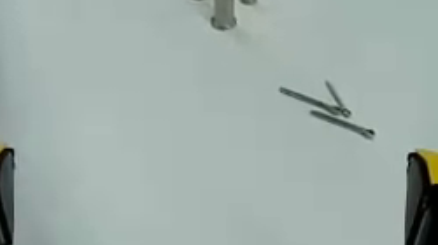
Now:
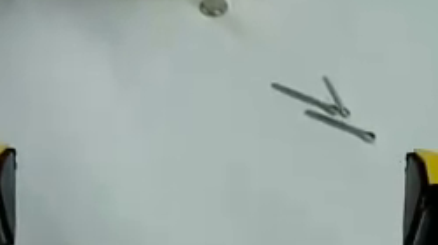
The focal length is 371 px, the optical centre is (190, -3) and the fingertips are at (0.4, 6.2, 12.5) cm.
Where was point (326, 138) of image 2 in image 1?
[329, 137]
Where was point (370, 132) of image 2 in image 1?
[370, 129]
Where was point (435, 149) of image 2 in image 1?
[436, 149]
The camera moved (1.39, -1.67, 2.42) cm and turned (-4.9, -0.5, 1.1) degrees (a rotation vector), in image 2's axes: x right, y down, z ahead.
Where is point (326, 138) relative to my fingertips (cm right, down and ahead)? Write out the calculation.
In image 1: (329, 137)
Lens distortion: significant, but it mostly cancels in the depth
Without the rotation = (329, 137) rotated by (4.9, 0.5, -1.1) degrees = (331, 100)
Shift in y = 100 - 138 = -38 px
Pixels from centre = 100 - (-3) = 103 px
Depth = (focal length * move down - pixels from centre * move ahead) / shift = (371 * (-1.67) - 103 * 2.42) / (-38) = (-619.57 - 249.26) / (-38) = -868.83 / (-38) = 22.9 cm
Right of the camera ≈ 9.3 cm
Down from the camera ≈ 9.6 cm
From the fingertips = (right, down, depth) - fingertips = (9.3, 9.6, 22.9) - (0.4, 6.2, 12.5) = (8.9, 3.4, 10.4) cm
Between the fingers? no
